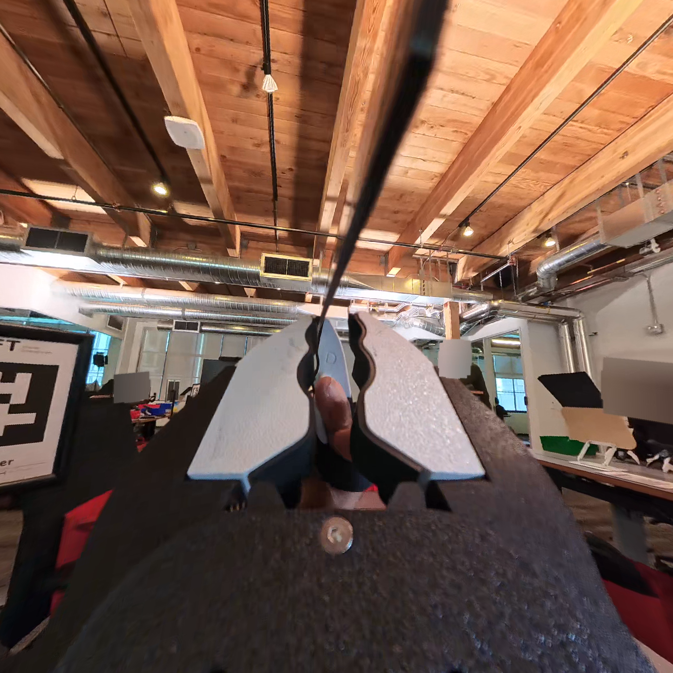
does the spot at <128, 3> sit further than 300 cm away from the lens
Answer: No.
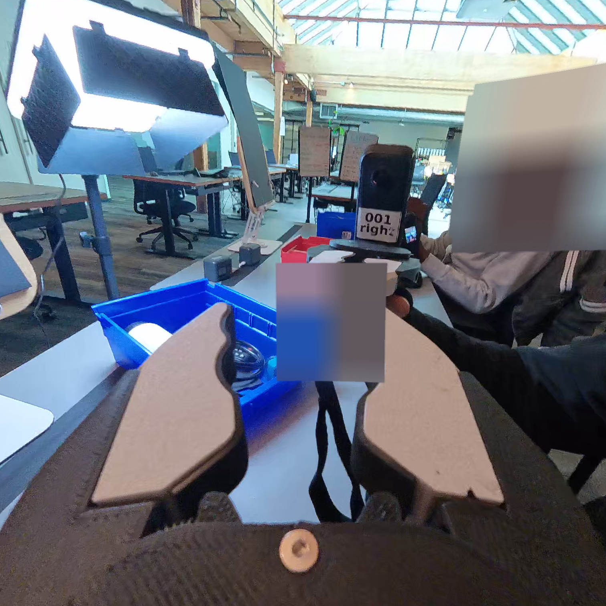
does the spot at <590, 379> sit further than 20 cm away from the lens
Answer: Yes.
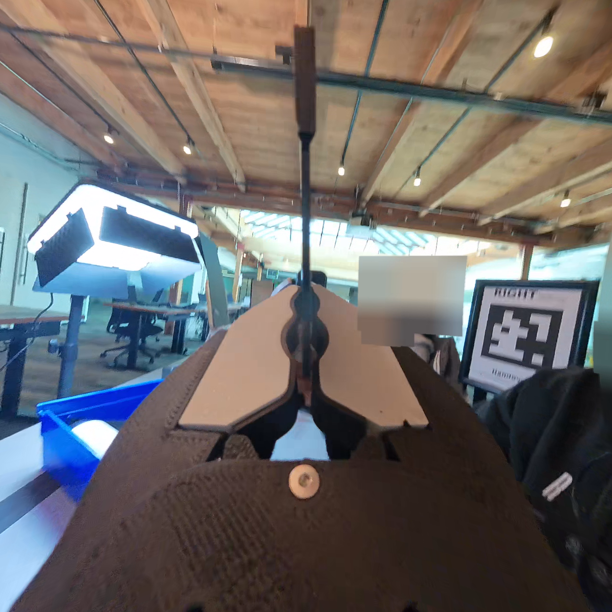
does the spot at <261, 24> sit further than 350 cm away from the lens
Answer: No.
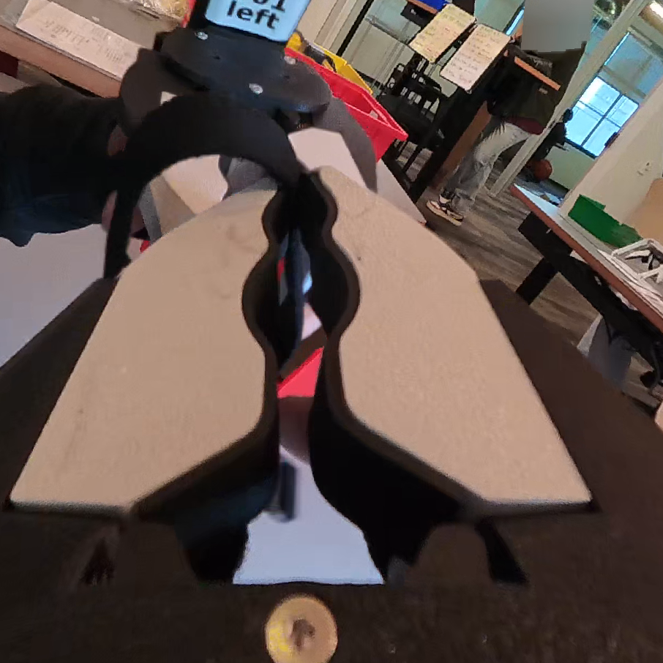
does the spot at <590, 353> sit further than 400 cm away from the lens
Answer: No.
